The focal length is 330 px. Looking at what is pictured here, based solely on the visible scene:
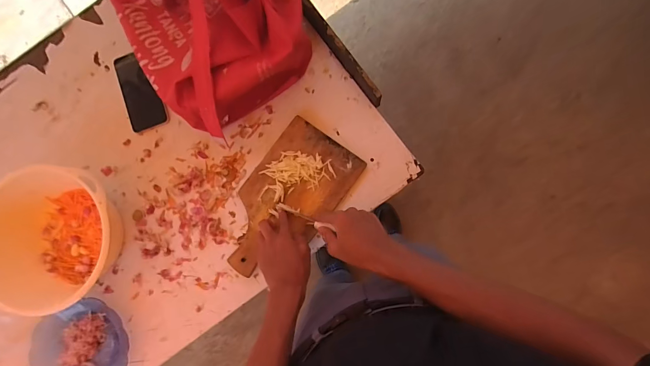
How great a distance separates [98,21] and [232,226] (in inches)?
20.80

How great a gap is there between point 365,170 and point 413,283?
0.846 feet

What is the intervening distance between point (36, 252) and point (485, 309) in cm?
79.8

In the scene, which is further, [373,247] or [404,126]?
[404,126]

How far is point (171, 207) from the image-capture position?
64.2 centimetres

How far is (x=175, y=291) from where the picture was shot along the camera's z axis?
2.051 ft

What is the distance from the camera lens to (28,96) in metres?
0.70

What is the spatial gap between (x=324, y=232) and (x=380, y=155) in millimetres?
189

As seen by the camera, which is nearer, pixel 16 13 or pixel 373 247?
pixel 373 247

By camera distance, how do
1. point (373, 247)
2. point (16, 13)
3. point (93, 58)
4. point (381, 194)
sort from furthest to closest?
1. point (16, 13)
2. point (93, 58)
3. point (381, 194)
4. point (373, 247)

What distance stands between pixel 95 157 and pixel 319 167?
1.518 ft

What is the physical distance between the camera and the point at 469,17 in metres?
1.42

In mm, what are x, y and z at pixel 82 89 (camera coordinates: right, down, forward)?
(-506, -195, 686)

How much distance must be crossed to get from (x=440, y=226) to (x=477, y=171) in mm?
269

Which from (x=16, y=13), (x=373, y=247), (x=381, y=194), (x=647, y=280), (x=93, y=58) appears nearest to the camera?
(x=373, y=247)

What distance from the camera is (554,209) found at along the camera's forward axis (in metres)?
1.33

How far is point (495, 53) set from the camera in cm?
136.5

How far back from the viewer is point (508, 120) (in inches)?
51.39

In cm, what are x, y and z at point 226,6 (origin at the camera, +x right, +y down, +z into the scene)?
(-14.6, -26.0, 48.5)

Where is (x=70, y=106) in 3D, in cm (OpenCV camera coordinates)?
(-52.9, -16.0, 68.4)

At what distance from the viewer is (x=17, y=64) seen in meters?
0.72

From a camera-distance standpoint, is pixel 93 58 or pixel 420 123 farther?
pixel 420 123

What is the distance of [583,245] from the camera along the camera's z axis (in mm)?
1352
